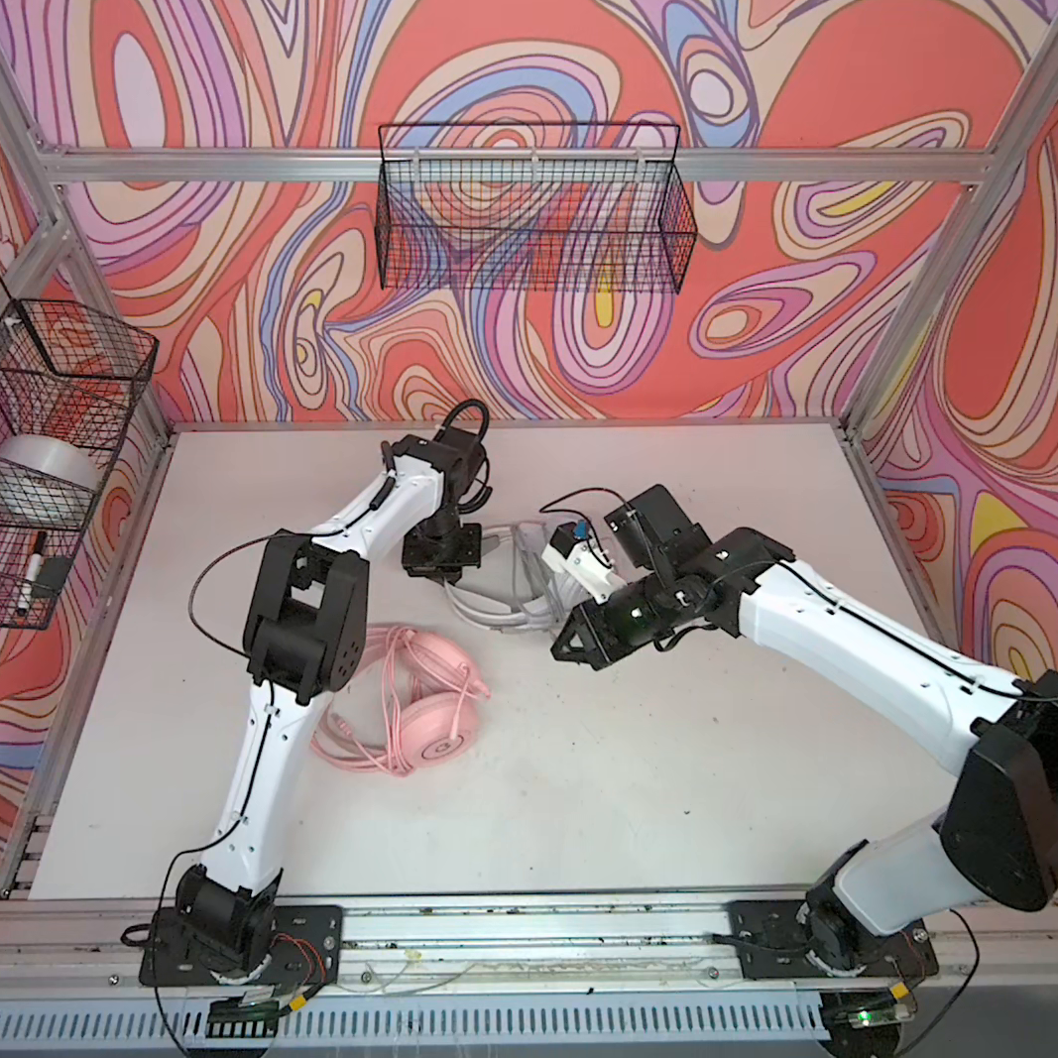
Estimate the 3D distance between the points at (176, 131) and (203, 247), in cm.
16.2
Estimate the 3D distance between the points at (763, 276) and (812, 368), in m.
0.216
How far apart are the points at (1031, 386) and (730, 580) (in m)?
0.599
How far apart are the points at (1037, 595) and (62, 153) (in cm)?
129.5
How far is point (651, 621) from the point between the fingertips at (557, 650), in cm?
14.5
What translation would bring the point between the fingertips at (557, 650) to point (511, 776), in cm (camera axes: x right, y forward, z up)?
-4.9, 5.3, -16.0
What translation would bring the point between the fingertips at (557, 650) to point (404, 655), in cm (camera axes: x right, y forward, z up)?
-17.8, 7.7, -2.3
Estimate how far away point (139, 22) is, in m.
0.820
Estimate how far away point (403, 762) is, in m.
0.817
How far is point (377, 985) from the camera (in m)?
0.725
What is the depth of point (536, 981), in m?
0.729
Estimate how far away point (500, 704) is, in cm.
92.4
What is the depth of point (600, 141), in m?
0.943
